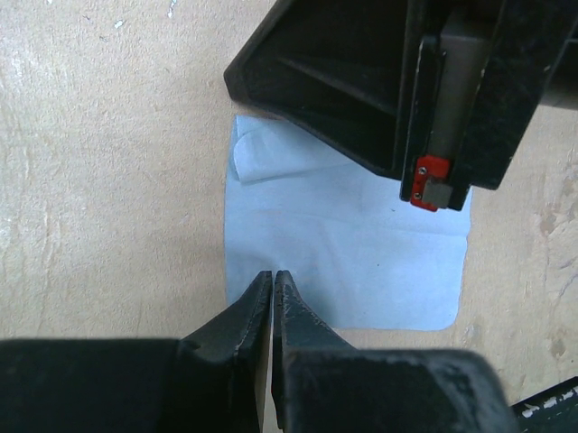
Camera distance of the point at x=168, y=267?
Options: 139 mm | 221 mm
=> 139 mm
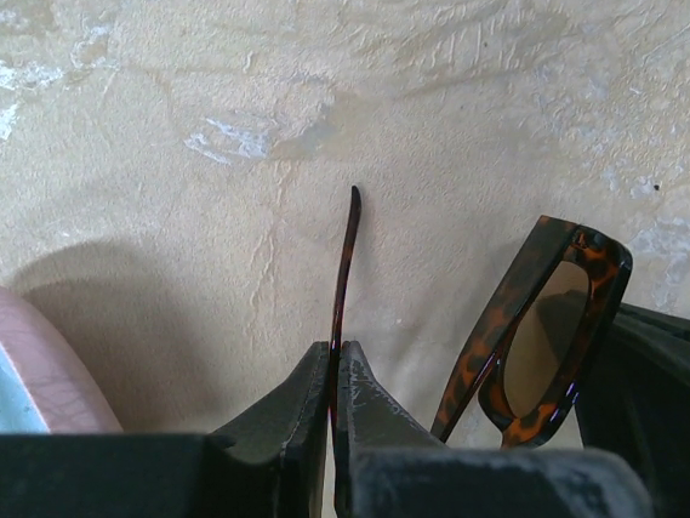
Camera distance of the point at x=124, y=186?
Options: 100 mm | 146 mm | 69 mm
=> 146 mm
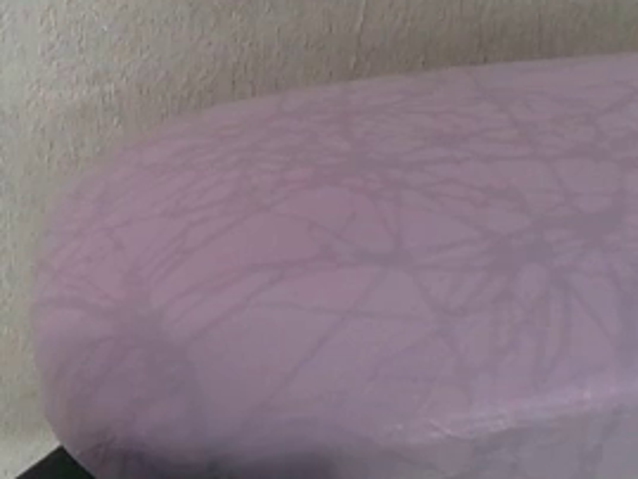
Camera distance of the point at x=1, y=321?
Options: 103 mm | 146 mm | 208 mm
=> 146 mm
